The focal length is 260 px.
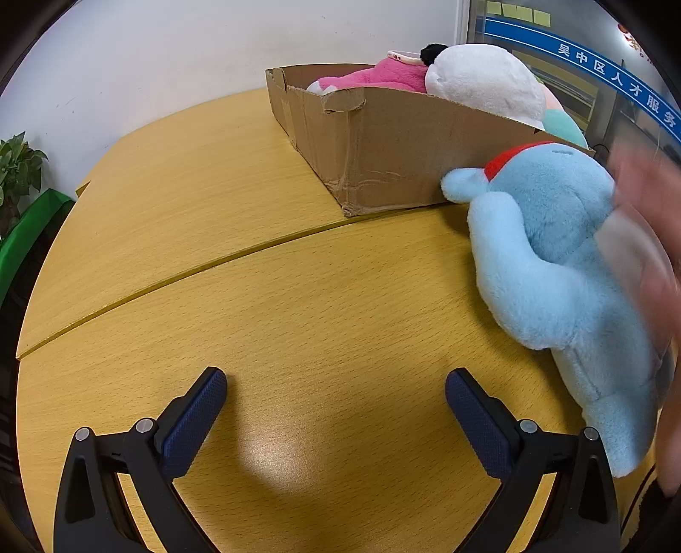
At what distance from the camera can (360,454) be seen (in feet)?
0.326

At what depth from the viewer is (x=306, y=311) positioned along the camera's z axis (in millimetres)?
150

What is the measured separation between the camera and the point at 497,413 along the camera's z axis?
0.228ft

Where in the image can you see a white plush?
[481, 81]

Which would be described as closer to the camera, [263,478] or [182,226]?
[263,478]

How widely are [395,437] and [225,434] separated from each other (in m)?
0.081

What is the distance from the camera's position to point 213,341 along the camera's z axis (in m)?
0.136

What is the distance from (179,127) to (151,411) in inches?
24.09

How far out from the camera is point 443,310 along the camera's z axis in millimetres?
151

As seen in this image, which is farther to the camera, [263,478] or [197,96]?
[197,96]

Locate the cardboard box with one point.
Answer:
[404, 153]

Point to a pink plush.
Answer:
(375,76)

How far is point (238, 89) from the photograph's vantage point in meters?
0.589

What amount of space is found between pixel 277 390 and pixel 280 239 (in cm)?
10.8

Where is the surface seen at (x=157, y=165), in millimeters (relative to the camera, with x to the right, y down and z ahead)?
(-281, -199, 300)

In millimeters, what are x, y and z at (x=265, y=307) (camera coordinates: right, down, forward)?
(-43, 9, 151)

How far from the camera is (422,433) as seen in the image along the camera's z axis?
104 millimetres

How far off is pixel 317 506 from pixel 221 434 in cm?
5.7

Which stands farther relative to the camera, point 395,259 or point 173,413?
point 395,259

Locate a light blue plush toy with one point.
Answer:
(553,264)

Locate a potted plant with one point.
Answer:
[16, 169]

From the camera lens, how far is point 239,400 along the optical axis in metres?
0.116
